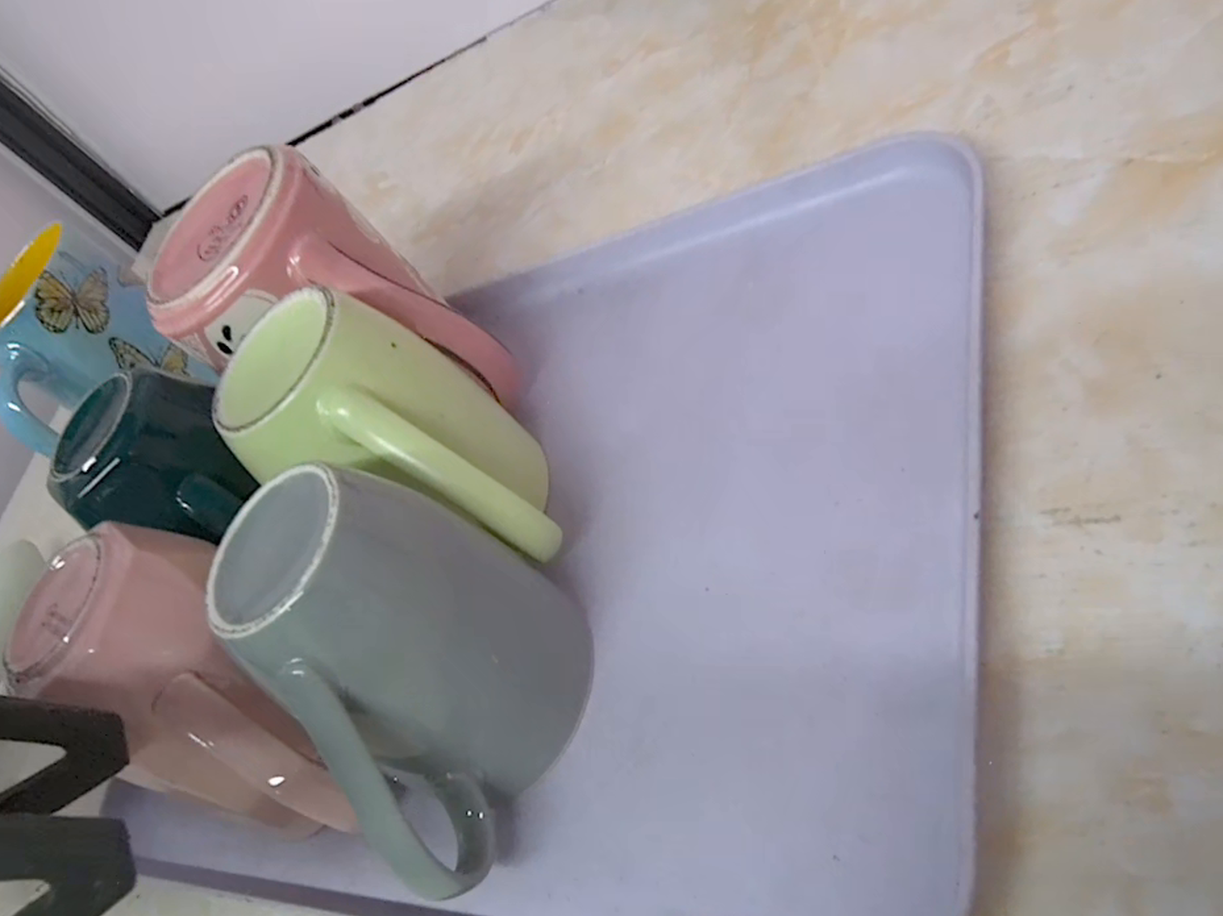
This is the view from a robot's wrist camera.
1. For grasp planning: is the width of the grey ceramic mug located at (424, 652) less than 2 inches?
no
2. Going by the photo, to move the blue butterfly mug located at (65, 328) to where the tray located at (740, 844) is, would you go right or left?
right
3. For a robot that picked up the blue butterfly mug located at (65, 328), which way would it carry it to reach the grey ceramic mug located at (424, 652), left or right in the frame?
right
4. Hey, the place where the pink ceramic mug located at (108, 641) is: how would the tray located at (740, 844) have to move to get there, in the camera's left/right, up/down and forward/back? Measure in inches. Round it. Count right and up and forward as positive.
[-8, 2, 1]
5. Relative to the blue butterfly mug located at (65, 328), is the grey ceramic mug located at (424, 652) farther from or closer to the camera?
closer
